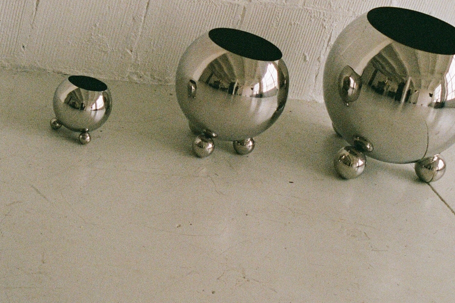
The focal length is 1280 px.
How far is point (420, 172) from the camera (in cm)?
267.7
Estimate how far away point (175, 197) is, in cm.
239.4
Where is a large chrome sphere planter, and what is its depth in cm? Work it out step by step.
Pixel: (400, 89)
Endpoints: (359, 174), (421, 12)
Apparent size = sqrt((421 - 359)**2 + (174 - 12)**2) = 173 px
Actual size ~ 34.7 cm
Distance = focal length * actual size / apparent size = 1280 * 34.7 / 173 = 256.7 cm
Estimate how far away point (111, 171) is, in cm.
241.0
